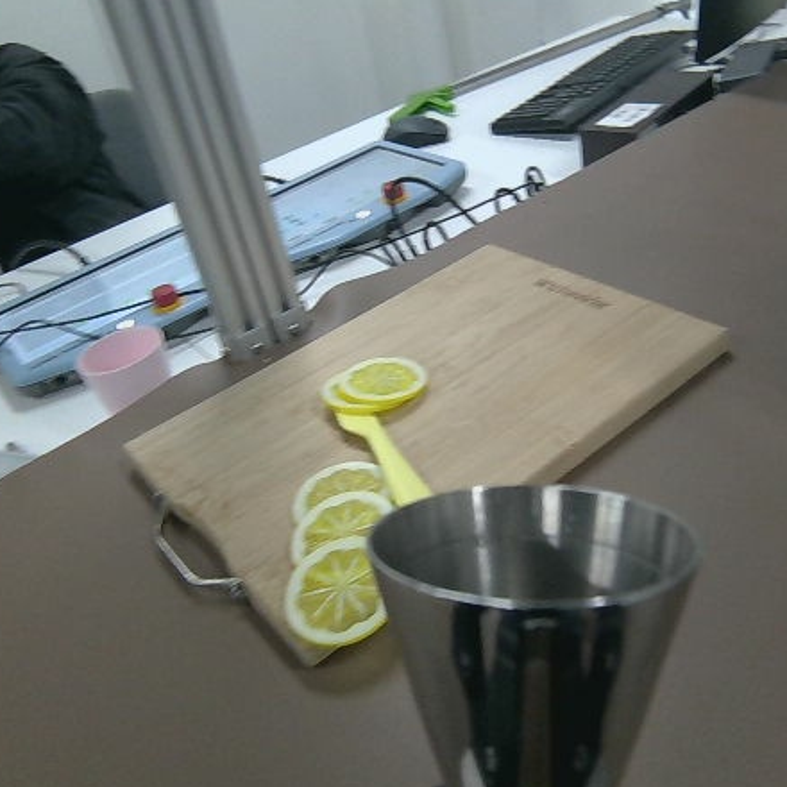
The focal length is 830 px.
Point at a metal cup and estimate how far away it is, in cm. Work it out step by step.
Position in the image: (550, 659)
Endpoints: (403, 648), (666, 648)
Span in the image = 666 - 403 = 263 px
Real span ≈ 3.8 cm
Distance = focal length · real span / span in the image = 830 · 3.8 / 263 = 12.0 cm
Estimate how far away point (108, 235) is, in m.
1.22
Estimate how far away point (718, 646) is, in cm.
37.1
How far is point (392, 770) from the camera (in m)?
0.35
